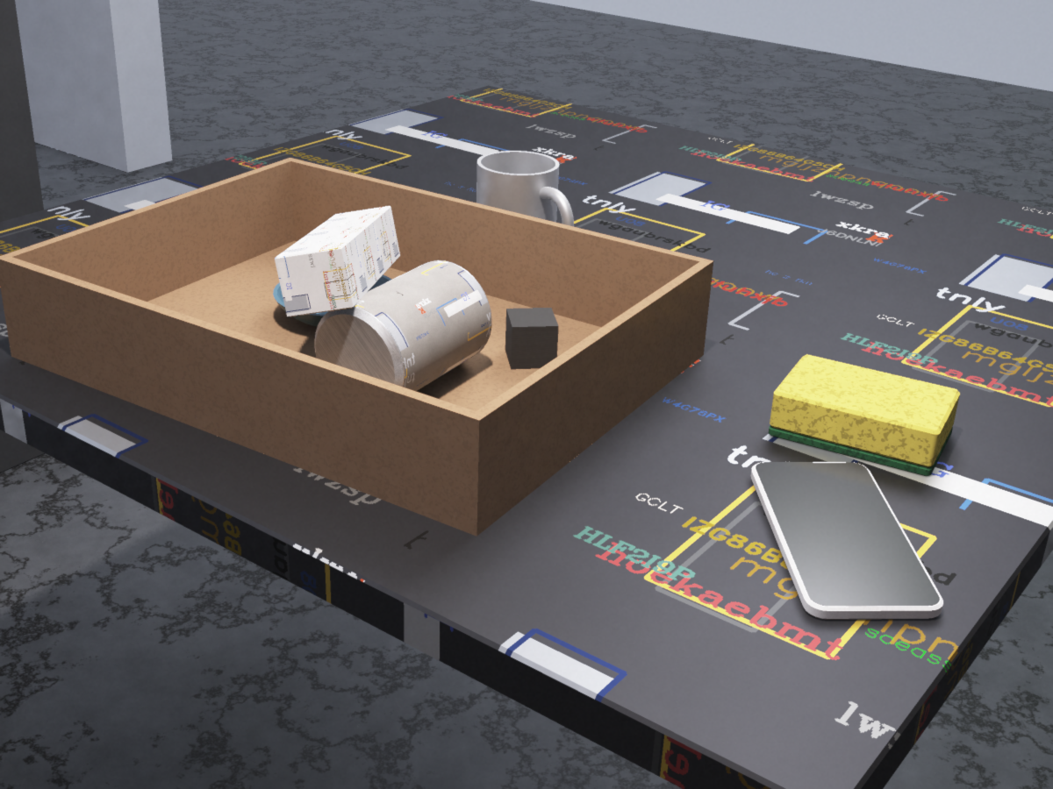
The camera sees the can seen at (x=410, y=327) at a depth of 84 cm.
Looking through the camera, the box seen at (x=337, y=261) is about 82 cm away.
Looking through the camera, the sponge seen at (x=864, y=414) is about 83 cm away.
